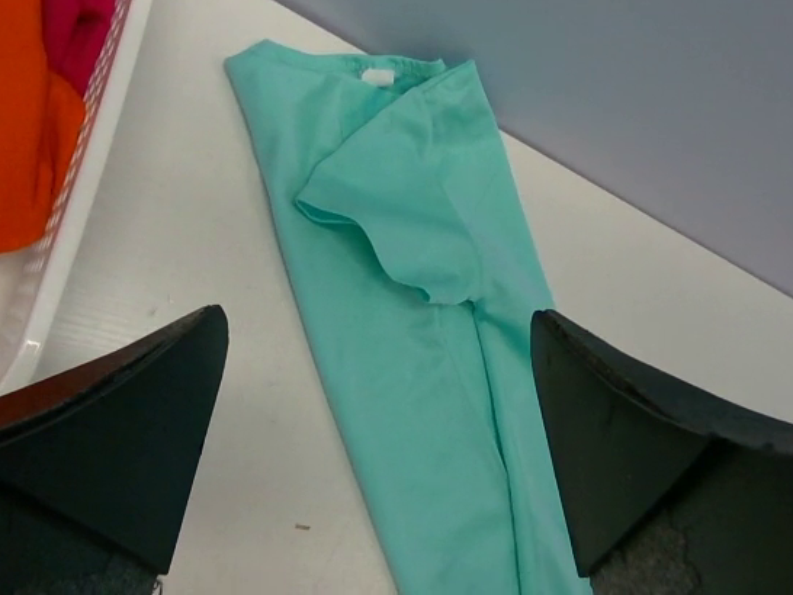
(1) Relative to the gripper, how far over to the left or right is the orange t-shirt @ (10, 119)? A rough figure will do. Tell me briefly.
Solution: For the orange t-shirt @ (10, 119): 7 in to the left.
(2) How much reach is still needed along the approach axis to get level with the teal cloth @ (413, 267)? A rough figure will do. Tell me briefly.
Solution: Looks like 7 in.
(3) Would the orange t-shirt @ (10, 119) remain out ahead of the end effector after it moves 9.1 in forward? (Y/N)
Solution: N
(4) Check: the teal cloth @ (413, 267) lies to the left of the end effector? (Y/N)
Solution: N
